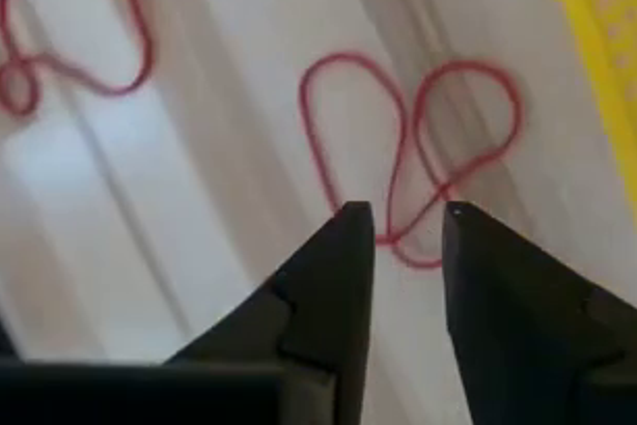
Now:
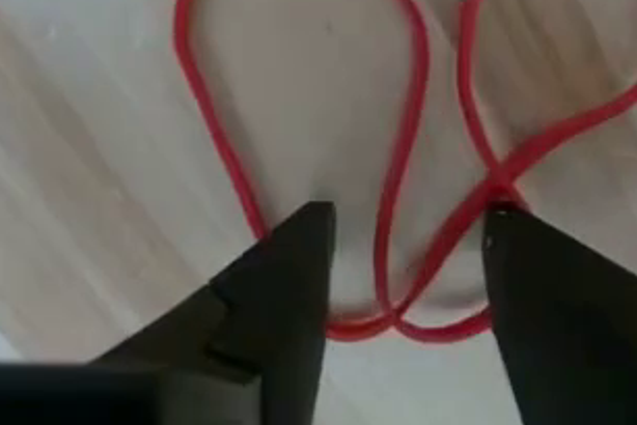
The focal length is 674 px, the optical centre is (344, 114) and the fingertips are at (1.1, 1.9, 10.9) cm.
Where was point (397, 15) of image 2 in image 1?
[392, 101]
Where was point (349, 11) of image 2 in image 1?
[371, 97]
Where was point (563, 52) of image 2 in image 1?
[469, 127]
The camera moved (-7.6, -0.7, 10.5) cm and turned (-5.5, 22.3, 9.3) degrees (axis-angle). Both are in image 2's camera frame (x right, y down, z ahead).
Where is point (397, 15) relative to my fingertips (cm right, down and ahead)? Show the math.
Same point in image 1: (392, 101)
Lens distortion: small
Without the rotation = (392, 101) rotated by (5.5, -22.3, -9.3) degrees = (114, 47)
Disparity in x = 114 - 397 = -283 px
Pixels from centre = 114 - 344 = -230 px
Depth = (focal length × move right - pixels from centre × move ahead) / disparity = (674 × (-7.6) - (-230) × 10.5) / (-283) = (-5122.4 - (-2415)) / (-283) = -2707.4 / (-283) = 9.6 cm
Right of the camera = (x - centre x) × depth / focal length = (397 - 344) × 9.6 / 674 = 0.8 cm
Down from the camera = (y - centre y) × depth / focal length = (15 - 114) × 9.6 / 674 = -1.4 cm
From the fingertips = (right, down, depth) - fingertips = (0.8, -1.4, 9.6) - (1.1, 1.9, 10.9) = (-0.3, -3.3, -1.3) cm
Would closing now pinch that exact spot? no
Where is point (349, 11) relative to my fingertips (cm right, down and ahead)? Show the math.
Same point in image 1: (371, 97)
Lens distortion: small
Without the rotation = (371, 97) rotated by (5.5, -22.3, -9.3) degrees = (90, 46)
Disparity in x = 90 - 349 = -259 px
Pixels from centre = 90 - 344 = -254 px
Depth = (focal length × move right - pixels from centre × move ahead) / disparity = (674 × (-7.6) - (-254) × 10.5) / (-259) = (-5122.4 - (-2667)) / (-259) = -2455.4 / (-259) = 9.5 cm
Right of the camera = (x - centre x) × depth / focal length = (349 - 344) × 9.5 / 674 = 0.1 cm
Down from the camera = (y - centre y) × depth / focal length = (11 - 114) × 9.5 / 674 = -1.5 cm
From the fingertips = (right, down, depth) - fingertips = (0.1, -1.5, 9.5) - (1.1, 1.9, 10.9) = (-1.0, -3.4, -1.4) cm
Would closing now pinch that exact spot? no
